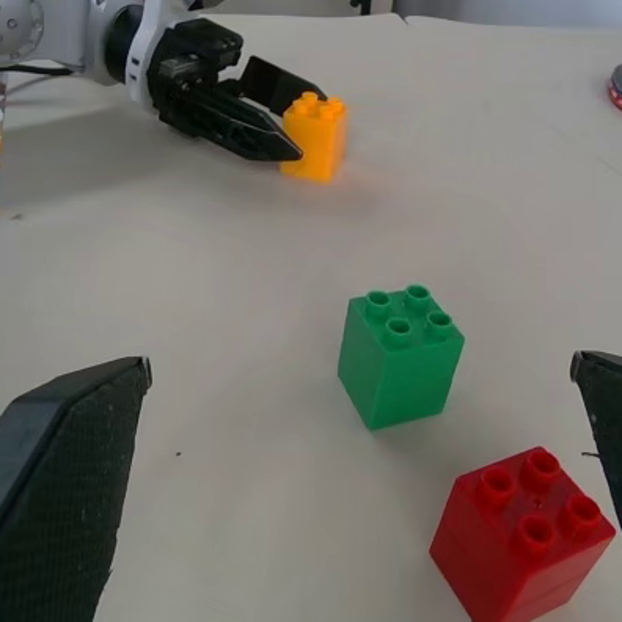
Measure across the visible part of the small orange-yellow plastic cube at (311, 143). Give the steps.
True size ≈ 4.4 cm
Edges: (305, 178), (320, 101)
Apparent size = √((320 - 305)² + (178 - 101)²) = 78 px
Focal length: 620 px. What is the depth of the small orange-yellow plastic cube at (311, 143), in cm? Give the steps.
Depth = focal length × true size / apparent size = 620 × 4.4 / 78 = 35.0 cm
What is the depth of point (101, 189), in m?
0.336
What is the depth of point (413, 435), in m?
0.230
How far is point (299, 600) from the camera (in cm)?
17.7
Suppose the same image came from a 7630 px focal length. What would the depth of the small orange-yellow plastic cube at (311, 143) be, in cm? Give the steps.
Depth = focal length × true size / apparent size = 7630 × 4.4 / 78 = 430.4 cm
